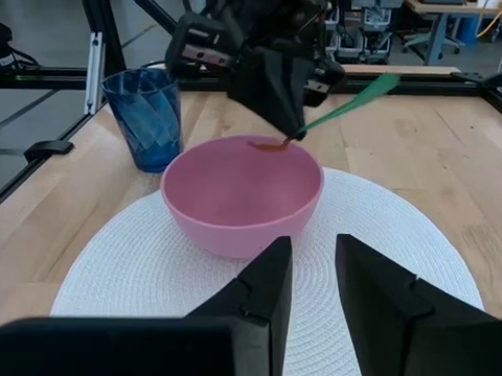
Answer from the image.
How much lateral travel brings the tool tip in line with the blue cup? Measure in centimetres. Number only. Positive means right.
Answer: -16.9
What's the remaining forward stroke to the blue cup? Measure in centimetres. Number only.
Answer: 30.5
Looking at the image, is the pink bowl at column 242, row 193 situated on the gripper's left or right?
Answer: left
Would moving the gripper 60 cm in its pointing direction leave it still before the pink bowl? Yes or no?
Answer: No.
